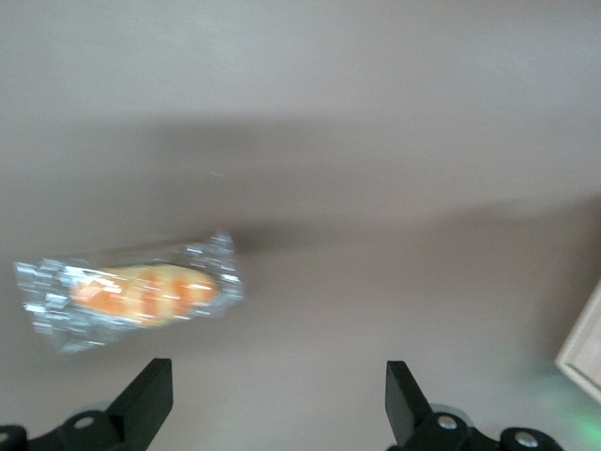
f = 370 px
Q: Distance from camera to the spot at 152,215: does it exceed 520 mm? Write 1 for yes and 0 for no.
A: 0
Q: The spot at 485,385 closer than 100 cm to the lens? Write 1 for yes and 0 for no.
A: 1
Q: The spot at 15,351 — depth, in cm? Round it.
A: I'd estimate 40 cm.
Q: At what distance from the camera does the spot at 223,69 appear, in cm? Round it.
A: About 34 cm.
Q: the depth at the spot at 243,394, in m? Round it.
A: Close to 0.49 m.
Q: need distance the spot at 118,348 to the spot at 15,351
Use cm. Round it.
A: I'd say 10 cm.
